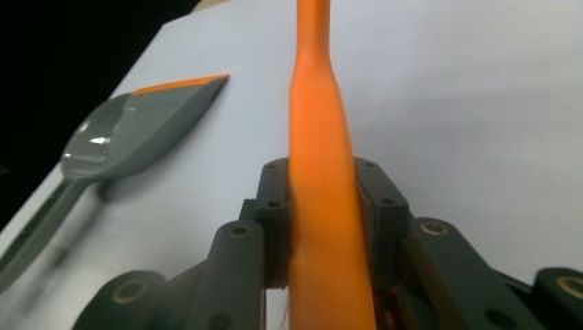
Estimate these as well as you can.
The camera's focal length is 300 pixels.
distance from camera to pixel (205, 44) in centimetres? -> Close to 38.0 cm.
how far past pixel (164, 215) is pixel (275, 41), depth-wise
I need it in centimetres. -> Roughly 6.4 cm farther from the camera.
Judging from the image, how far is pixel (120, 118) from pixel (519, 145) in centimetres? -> Best guess: 40.2 cm.
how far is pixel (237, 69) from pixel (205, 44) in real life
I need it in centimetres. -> 10.8 cm
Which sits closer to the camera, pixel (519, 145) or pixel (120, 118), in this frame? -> Should be pixel (519, 145).
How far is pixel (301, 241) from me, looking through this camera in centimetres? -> About 8.0 cm from the camera.
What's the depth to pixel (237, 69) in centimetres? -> Looks like 30.5 cm.
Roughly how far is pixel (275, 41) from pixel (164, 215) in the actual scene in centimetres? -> It's about 19.3 cm.
